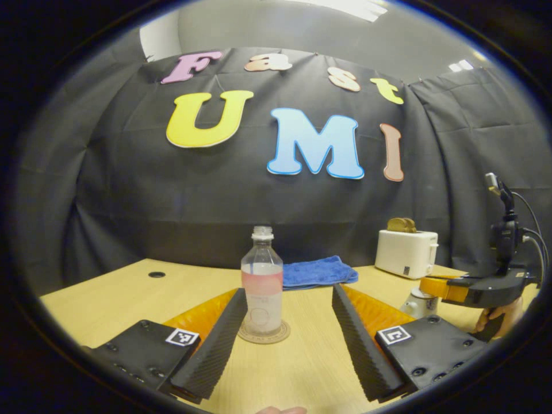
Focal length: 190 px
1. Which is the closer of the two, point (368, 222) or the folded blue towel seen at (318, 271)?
folded blue towel seen at (318, 271)
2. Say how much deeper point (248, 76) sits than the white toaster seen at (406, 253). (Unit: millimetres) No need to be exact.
185
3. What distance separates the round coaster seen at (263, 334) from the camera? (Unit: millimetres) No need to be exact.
229
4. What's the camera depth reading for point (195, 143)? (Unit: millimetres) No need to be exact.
608
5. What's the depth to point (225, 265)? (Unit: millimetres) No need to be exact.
604
